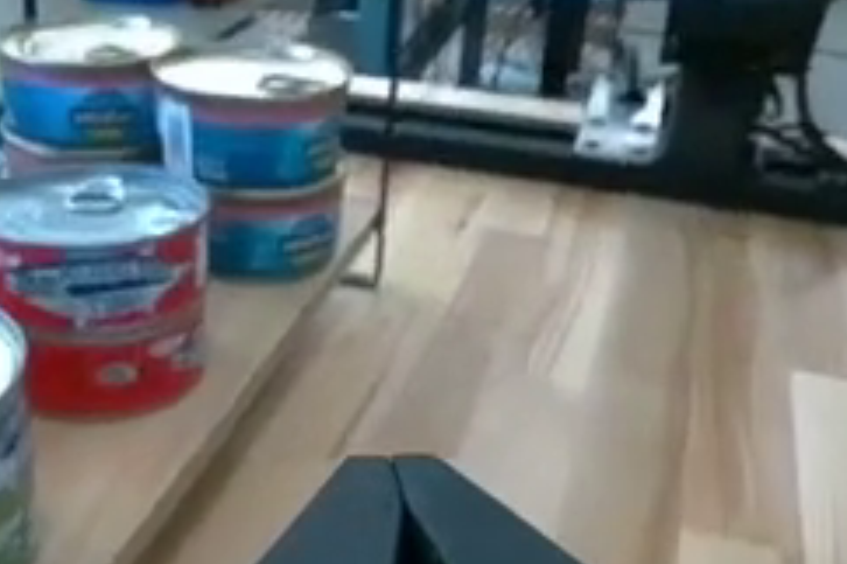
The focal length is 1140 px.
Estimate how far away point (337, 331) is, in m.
0.552
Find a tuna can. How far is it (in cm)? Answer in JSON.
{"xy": [246, 96], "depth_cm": 45.5}
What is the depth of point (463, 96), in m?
0.856
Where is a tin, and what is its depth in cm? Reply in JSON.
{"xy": [85, 232], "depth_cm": 37.5}
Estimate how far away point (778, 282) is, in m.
0.618
